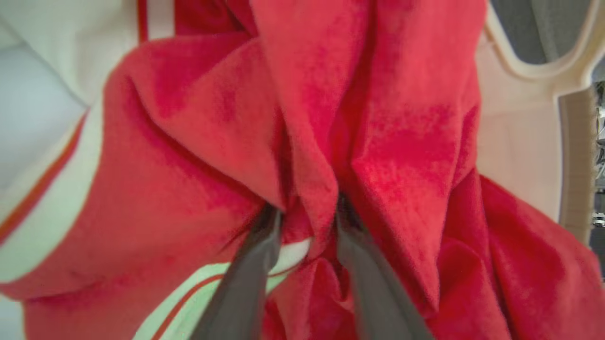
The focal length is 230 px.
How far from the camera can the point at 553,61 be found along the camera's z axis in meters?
0.191

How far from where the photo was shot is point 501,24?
189mm

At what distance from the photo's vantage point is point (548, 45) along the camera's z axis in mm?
182

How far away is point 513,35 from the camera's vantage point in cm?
19.1

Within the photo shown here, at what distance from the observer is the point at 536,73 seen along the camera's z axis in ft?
0.689
